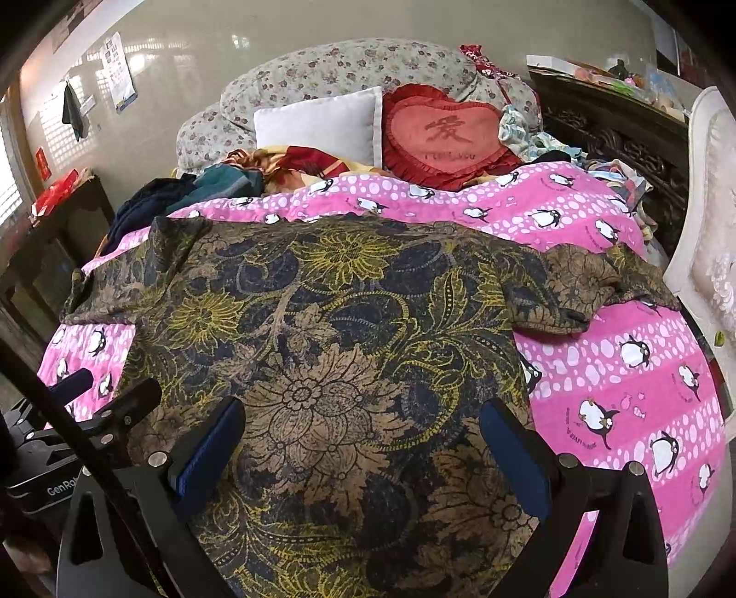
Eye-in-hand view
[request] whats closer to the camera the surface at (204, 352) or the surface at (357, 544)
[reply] Should be the surface at (357, 544).
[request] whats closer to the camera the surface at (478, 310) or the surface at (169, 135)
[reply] Should be the surface at (478, 310).
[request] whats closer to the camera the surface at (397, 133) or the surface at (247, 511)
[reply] Should be the surface at (247, 511).
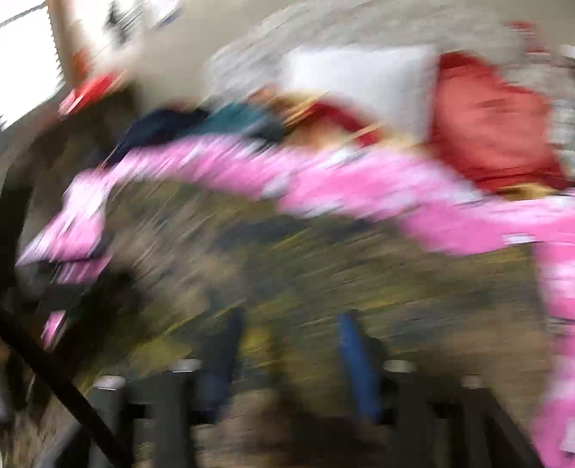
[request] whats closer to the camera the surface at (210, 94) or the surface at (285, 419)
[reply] Should be the surface at (285, 419).
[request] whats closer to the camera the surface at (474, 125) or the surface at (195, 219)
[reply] Should be the surface at (195, 219).
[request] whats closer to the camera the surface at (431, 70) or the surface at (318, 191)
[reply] Should be the surface at (318, 191).
